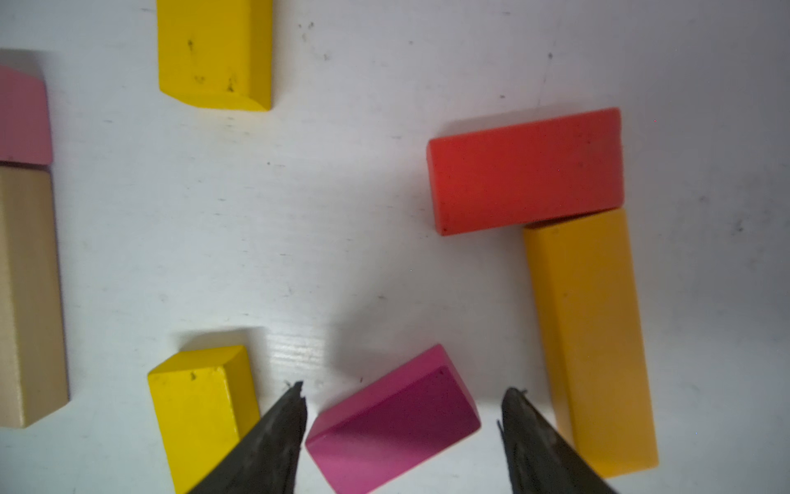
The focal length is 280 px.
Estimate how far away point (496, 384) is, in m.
0.114
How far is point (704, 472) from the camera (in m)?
0.119
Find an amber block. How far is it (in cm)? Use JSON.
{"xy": [592, 337], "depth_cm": 9.5}
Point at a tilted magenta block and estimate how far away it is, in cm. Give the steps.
Location: (393, 422)
Edges: (319, 468), (464, 383)
Span in the image = √((464 - 319)² + (468 - 383)²) = 168 px
True span ≈ 5.8 cm
Distance = focal length × true span / span in the image = 280 × 5.8 / 168 = 9.7 cm
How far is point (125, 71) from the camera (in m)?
0.099
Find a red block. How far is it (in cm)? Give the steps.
Location: (525, 171)
Edges: (431, 188), (622, 157)
Span in the image = √((622 - 431)² + (188 - 157)²) = 193 px
True span ≈ 6.2 cm
Distance = focal length × true span / span in the image = 280 × 6.2 / 193 = 9.0 cm
